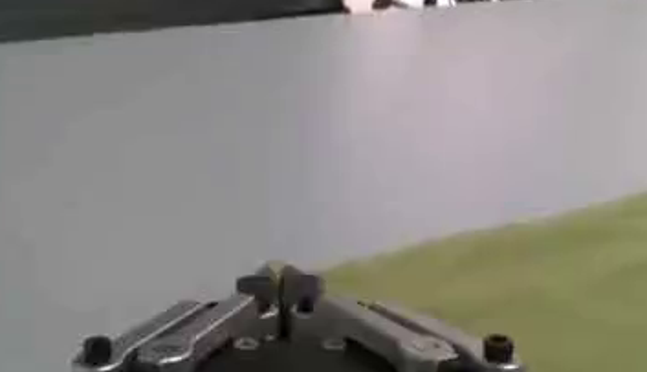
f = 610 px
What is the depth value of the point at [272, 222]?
28.1 centimeters

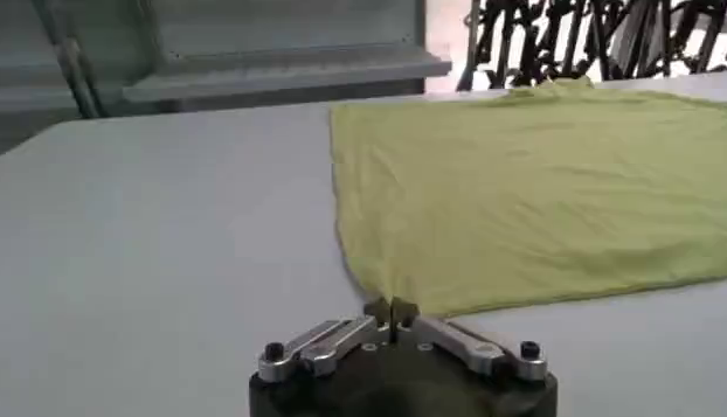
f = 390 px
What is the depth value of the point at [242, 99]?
137.4 centimeters

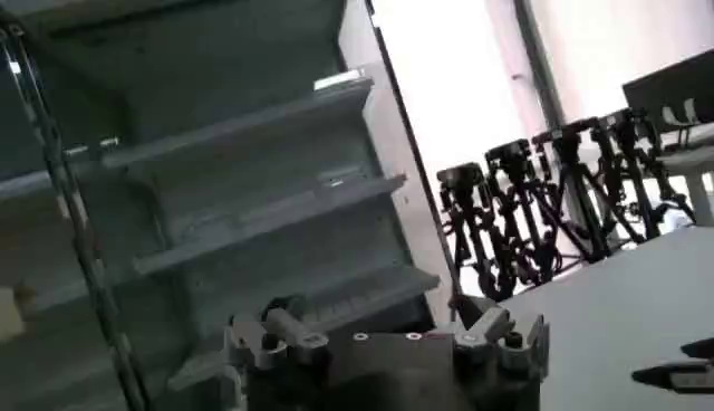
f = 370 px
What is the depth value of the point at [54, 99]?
103.3 centimeters

